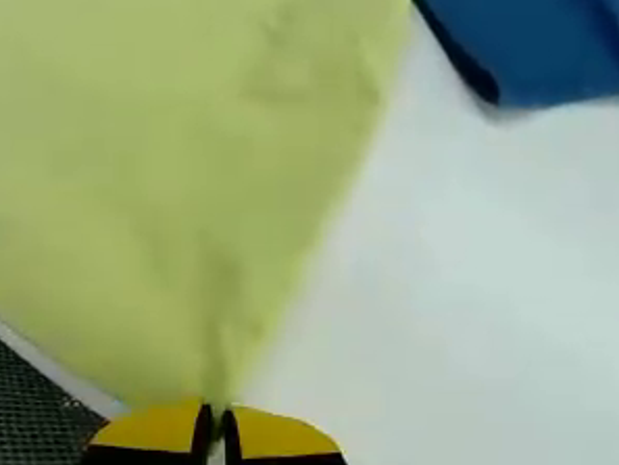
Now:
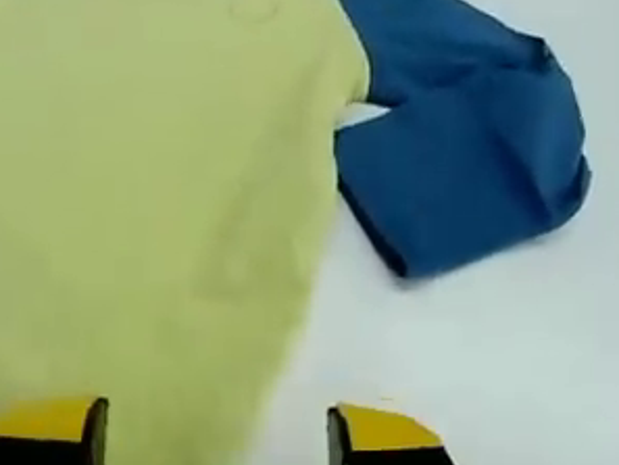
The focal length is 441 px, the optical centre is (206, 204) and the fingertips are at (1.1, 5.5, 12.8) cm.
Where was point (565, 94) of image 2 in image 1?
out of view
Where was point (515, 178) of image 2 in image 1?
[604, 27]
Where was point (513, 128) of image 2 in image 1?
out of view
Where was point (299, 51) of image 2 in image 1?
out of view
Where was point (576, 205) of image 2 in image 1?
out of view
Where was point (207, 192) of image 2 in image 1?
out of view
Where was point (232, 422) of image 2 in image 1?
[293, 232]
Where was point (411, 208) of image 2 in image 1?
[497, 31]
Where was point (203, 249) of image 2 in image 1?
[250, 49]
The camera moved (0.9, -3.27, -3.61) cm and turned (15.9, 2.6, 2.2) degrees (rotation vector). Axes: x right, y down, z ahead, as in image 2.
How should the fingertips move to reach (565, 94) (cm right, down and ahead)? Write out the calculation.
Match in image 1: out of view, so can't triangulate
Depth by eye ≈ 18.9 cm
Right of the camera ≈ 21.2 cm
Down from the camera ≈ -6.5 cm
From the fingertips = (right, down, depth) − fingertips = (21.2, -6.5, 18.9) − (1.1, 5.5, 12.8) = (20.1, -12.0, 6.1) cm
Between the fingers? no
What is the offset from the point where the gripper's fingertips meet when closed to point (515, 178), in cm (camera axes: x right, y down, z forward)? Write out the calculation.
Match in image 1: (604, 27)
Lens distortion: too large to triangulate
Depth by eye ≈ 18.1 cm
Right of the camera ≈ 15.5 cm
Down from the camera ≈ -1.3 cm
From the fingertips = (right, down, depth) − fingertips = (15.5, -1.3, 18.1) − (1.1, 5.5, 12.8) = (14.4, -6.8, 5.3) cm
Between the fingers? no
